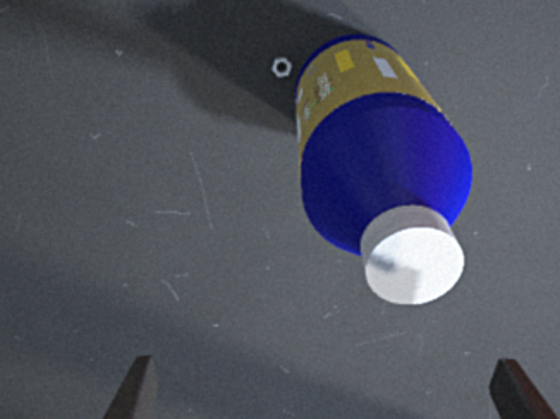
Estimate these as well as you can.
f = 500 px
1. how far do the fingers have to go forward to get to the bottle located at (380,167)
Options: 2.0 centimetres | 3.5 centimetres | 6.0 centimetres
6.0 centimetres
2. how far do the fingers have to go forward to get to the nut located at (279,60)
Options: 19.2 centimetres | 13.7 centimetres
19.2 centimetres
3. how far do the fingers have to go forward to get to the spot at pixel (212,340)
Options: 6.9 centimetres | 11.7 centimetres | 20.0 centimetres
20.0 centimetres
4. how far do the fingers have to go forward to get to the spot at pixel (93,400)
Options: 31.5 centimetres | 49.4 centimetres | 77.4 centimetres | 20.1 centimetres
20.1 centimetres
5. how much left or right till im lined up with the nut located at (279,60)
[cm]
Left by 1.4 centimetres.
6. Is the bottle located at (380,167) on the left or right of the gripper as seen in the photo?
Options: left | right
right
